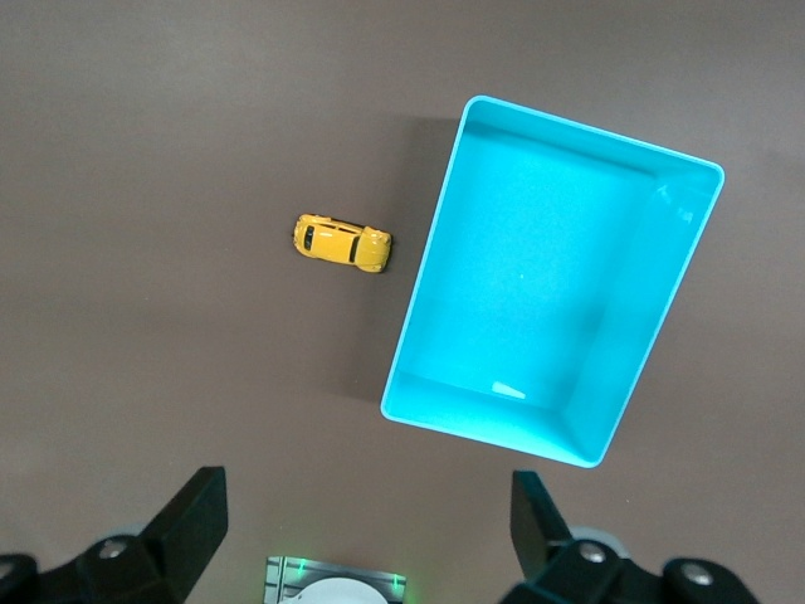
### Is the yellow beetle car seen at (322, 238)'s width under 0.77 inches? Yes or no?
No.

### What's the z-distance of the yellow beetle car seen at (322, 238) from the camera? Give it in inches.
20.6 inches.

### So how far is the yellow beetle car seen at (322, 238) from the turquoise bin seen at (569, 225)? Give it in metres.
0.270 metres.

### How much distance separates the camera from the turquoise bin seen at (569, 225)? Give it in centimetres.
53.6 centimetres.

